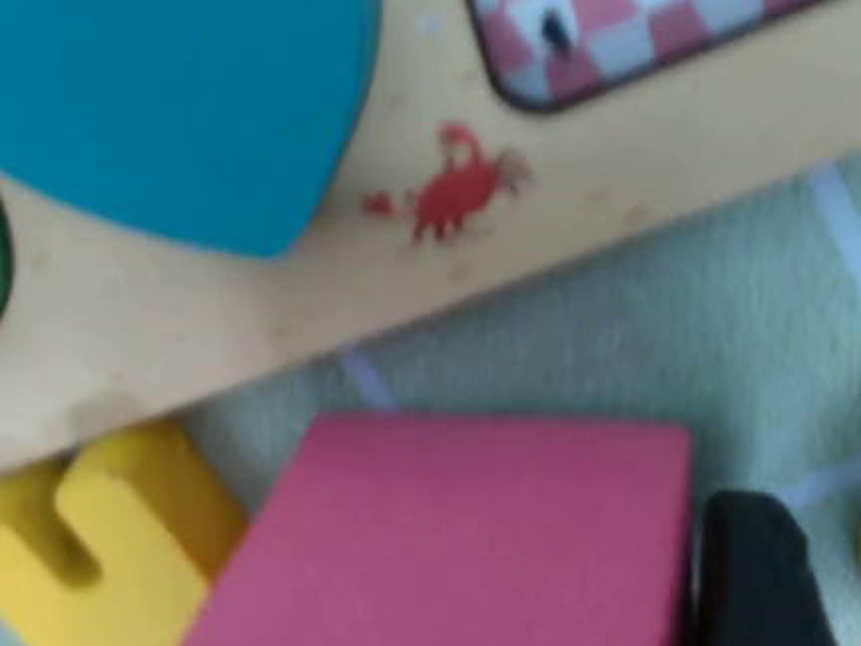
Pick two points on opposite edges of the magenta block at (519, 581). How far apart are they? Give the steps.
True size ≈ 3.6 cm
Endpoints: (220, 581), (682, 581)
Size in pixels = 682 − 220 = 462 px
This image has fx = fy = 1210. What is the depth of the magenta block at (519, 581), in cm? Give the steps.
Depth = focal length × true size ÷ size in pixels = 1210 × 3.6 ÷ 462 = 9.4 cm
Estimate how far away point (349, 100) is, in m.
0.091
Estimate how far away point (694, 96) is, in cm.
9.5
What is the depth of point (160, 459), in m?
0.120
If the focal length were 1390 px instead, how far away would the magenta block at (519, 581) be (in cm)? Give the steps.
Depth = focal length × true size ÷ size in pixels = 1390 × 3.6 ÷ 462 = 10.8 cm
